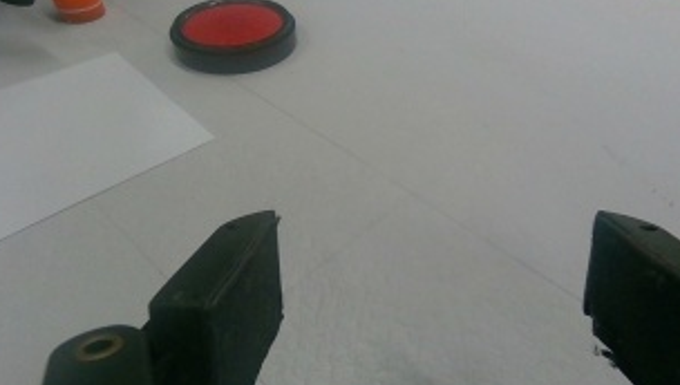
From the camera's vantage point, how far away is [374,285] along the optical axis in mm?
166

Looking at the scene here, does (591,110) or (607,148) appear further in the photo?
(591,110)

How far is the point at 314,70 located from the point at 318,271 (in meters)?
0.14

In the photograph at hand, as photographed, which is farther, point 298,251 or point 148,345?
point 298,251

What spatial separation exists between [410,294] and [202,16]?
0.701 feet

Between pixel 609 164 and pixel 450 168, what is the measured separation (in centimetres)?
7.1

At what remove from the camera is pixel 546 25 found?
0.30 metres

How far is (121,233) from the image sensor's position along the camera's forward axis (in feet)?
0.62

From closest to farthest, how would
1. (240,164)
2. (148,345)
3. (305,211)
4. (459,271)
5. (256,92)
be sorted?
(148,345) < (459,271) < (305,211) < (240,164) < (256,92)

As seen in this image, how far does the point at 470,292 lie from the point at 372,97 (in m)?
0.12

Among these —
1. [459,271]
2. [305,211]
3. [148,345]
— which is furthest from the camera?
[305,211]

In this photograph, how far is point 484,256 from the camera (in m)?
0.17

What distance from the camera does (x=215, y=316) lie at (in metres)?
0.07

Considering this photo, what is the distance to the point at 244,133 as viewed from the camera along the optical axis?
0.23 m

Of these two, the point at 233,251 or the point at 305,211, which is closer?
the point at 233,251

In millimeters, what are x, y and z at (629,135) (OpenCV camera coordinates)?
(138, -27, 219)

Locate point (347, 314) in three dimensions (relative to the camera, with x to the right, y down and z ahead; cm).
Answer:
(0.3, 4.0, 15.8)

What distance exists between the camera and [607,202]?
18.8 centimetres

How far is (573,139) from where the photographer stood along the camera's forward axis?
21.9 cm

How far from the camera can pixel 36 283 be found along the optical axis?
0.17 metres

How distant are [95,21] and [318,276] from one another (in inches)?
9.64

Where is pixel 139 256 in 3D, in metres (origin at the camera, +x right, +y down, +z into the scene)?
(-0.071, 0.023, 0.181)

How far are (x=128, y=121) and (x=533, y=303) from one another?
0.20 meters
